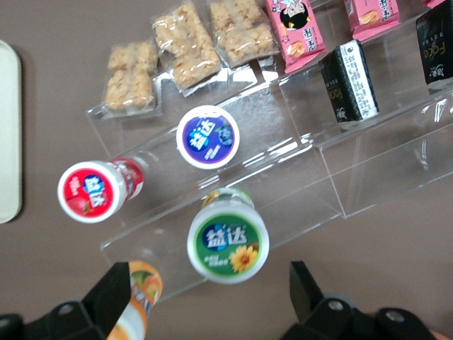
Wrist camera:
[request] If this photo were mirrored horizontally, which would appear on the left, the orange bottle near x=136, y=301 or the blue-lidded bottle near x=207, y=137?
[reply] the blue-lidded bottle
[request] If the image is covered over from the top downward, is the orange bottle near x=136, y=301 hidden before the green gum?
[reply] no
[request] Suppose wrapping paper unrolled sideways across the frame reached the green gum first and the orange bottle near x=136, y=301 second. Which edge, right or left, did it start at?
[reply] right
